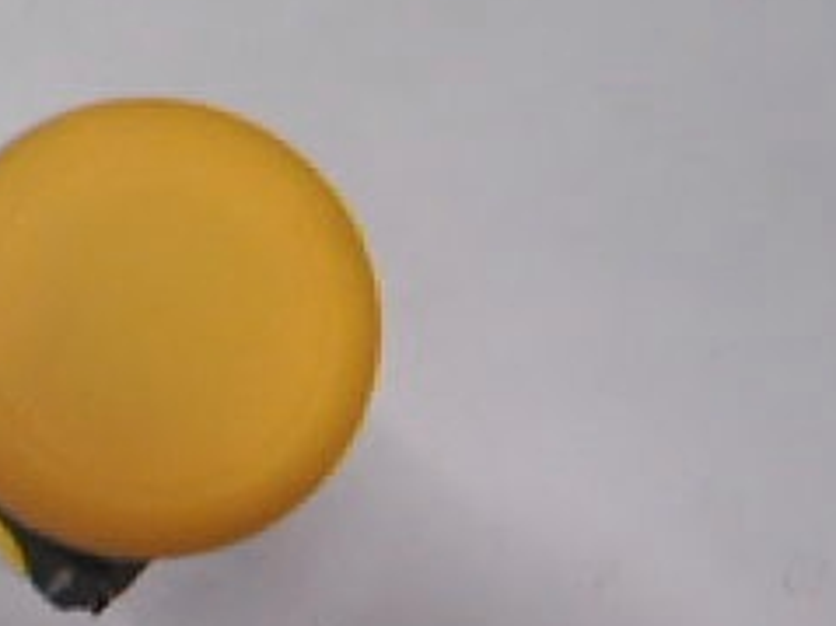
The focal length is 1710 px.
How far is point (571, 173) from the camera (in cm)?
23.4
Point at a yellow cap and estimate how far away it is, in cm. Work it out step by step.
Location: (152, 306)
Edges: (150, 103), (150, 557)
Span in pixels = 557 − 103 = 454 px
Physical span ≈ 3.8 cm
Depth = focal length × physical span ÷ span in pixels = 1710 × 3.8 ÷ 454 = 14.3 cm
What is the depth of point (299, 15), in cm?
23.0
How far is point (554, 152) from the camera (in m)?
0.234
